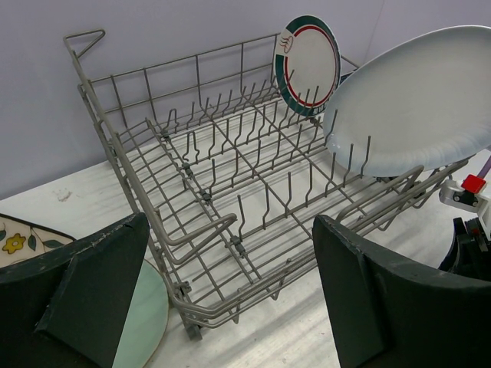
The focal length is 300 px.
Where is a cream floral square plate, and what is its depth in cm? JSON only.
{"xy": [24, 241], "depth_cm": 49.2}
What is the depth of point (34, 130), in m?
0.519
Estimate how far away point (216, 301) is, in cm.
43.9
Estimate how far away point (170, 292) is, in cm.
29.6
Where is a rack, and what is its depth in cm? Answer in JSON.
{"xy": [231, 174], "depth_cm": 59.8}
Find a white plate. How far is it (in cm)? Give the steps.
Pixel: (420, 97)
Edge pixels: (400, 45), (423, 166)
Apparent size = sqrt((423 - 400)**2 + (166 - 45)**2) = 123 px
Real size ~ 18.5 cm
Depth = focal length * real size / apparent size = 300 * 18.5 / 123 = 45.1 cm
